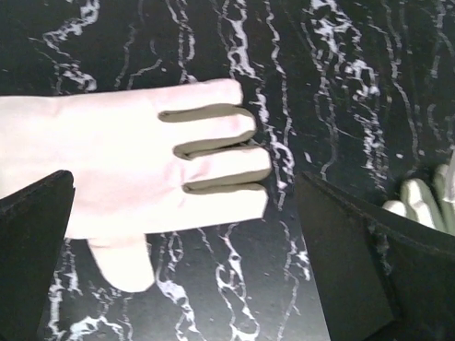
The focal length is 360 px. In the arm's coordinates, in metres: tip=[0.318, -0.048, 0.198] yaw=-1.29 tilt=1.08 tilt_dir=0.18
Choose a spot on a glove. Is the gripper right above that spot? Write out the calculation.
Glove: at (156, 167)
Where the gripper would land: (151, 194)
Error right in the image: about 0.004 m
Error up in the image: about 0.024 m
Image right, in the arm's axes = (cos(yaw), sin(yaw)) = (cos(-1.29), sin(-1.29)) = (0.277, -0.961)
Image up, in the arm's axes = (-sin(yaw), cos(yaw)) = (0.961, 0.277)
Move = error right * image right + error up * image up = 0.004 * (0.277, -0.961) + 0.024 * (0.961, 0.277) = (0.024, 0.003) m
Target = tip + move = (0.318, -0.048) + (0.024, 0.003) = (0.342, -0.045) m
Length of the move = sqrt(0.024^2 + 0.003^2) = 0.024 m
Lined up (within 0.02 m)? 0.024 >= 0.02, so no
